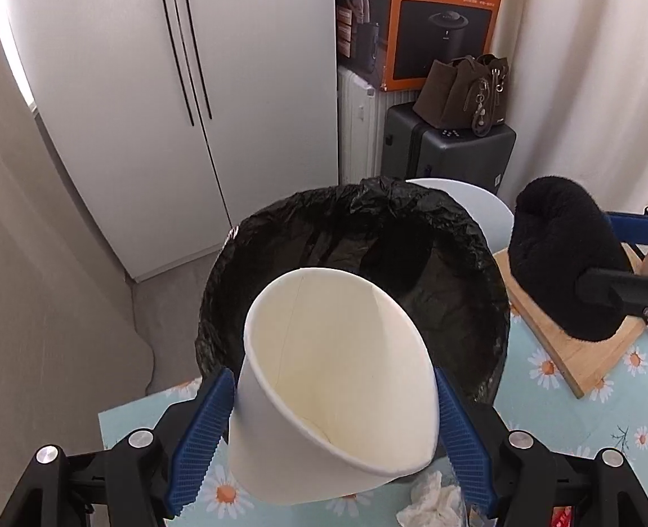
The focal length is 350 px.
Which has the larger depth value, pixel (173, 59) or pixel (257, 225)? Pixel (173, 59)
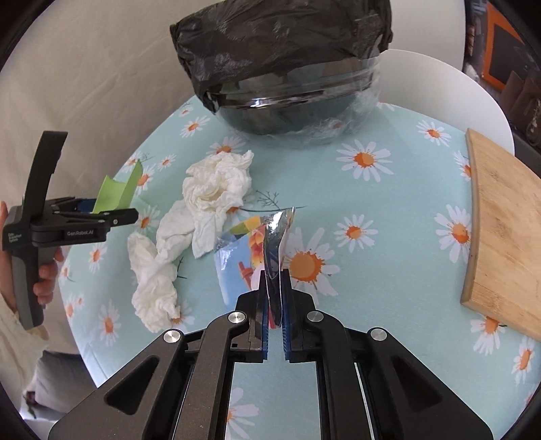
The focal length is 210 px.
Which has the larger depth value, pixel (332, 337) or pixel (364, 102)? Pixel (364, 102)
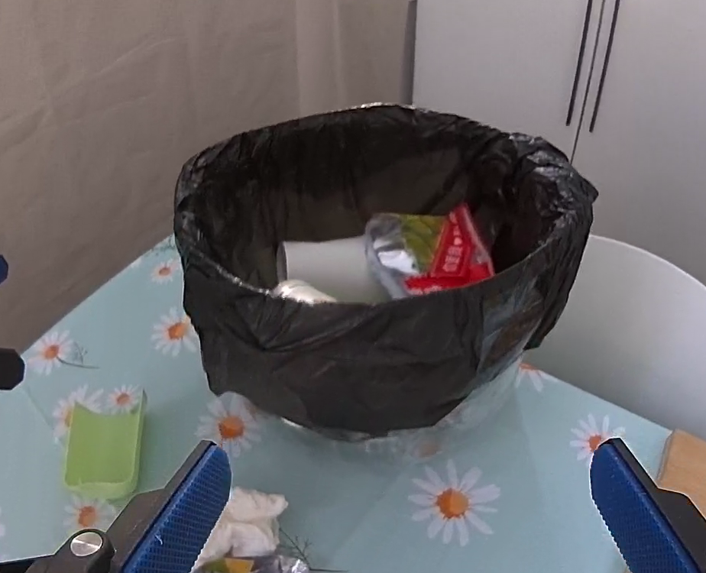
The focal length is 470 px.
Which has the larger depth value, pixel (546, 531) or pixel (470, 321)? Pixel (546, 531)
